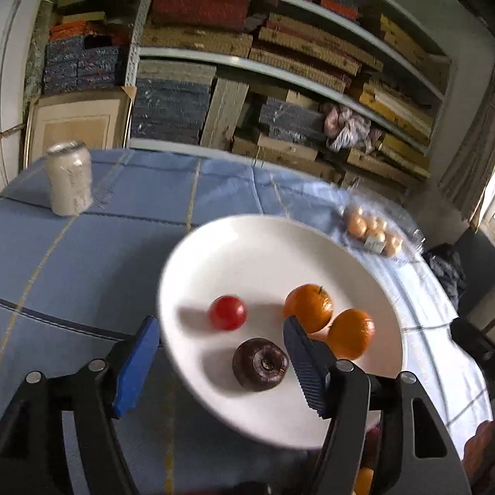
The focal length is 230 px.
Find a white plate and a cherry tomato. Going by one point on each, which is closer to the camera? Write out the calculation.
White plate: pixel (257, 258), depth ≈ 27.0 cm
Cherry tomato: pixel (228, 310), depth ≈ 17.9 cm
Comparison: 17.9 < 27.0
Closer: cherry tomato
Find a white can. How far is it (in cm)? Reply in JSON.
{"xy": [67, 160], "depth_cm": 21.7}
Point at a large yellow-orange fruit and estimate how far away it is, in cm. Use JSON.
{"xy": [308, 301], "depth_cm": 19.1}
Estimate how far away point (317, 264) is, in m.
0.285
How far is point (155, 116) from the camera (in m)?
1.024
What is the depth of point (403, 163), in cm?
102.2
